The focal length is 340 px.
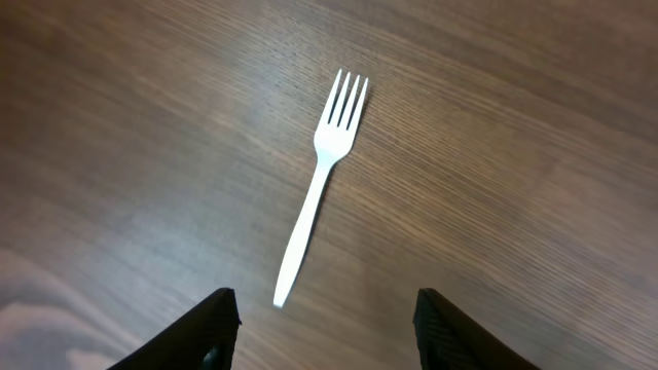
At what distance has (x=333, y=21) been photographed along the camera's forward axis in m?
0.23

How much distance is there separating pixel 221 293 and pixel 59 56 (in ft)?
0.92

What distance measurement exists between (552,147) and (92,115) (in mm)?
342

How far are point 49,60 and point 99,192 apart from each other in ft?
0.36

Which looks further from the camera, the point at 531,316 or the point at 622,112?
the point at 531,316

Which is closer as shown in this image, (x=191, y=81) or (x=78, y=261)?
(x=191, y=81)

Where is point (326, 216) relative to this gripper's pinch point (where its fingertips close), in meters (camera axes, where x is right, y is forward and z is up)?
(-0.001, 0.154, 0.011)

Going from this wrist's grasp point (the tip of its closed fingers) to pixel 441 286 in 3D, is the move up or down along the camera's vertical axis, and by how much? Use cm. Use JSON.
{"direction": "down", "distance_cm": 4.1}

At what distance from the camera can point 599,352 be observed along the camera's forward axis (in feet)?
0.79

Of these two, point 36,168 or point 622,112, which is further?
point 36,168

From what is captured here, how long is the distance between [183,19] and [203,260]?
18.3 cm

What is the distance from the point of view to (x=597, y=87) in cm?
22.1

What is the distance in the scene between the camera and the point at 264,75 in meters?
0.24

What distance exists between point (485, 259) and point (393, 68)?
15.3 cm

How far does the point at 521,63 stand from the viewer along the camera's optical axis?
8.84 inches

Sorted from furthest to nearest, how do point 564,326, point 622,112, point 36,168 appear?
point 36,168 → point 564,326 → point 622,112

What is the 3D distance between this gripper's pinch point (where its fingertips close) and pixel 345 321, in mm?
178

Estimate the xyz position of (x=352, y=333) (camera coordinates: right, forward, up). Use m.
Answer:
(0.018, 0.258, -0.115)

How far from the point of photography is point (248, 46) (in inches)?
9.50

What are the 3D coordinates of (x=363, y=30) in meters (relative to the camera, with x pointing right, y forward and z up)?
(0.024, 0.232, 0.109)

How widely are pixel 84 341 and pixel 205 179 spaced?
18.2cm

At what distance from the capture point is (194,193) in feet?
0.84

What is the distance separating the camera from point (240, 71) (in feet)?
0.80

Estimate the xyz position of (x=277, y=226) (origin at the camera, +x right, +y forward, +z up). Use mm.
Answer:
(-40, 254, -31)

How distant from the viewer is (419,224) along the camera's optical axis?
243mm

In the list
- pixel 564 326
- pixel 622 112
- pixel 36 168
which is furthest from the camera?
pixel 36 168

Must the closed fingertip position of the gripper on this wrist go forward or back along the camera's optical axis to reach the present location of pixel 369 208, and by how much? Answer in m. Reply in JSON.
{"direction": "forward", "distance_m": 0.150}
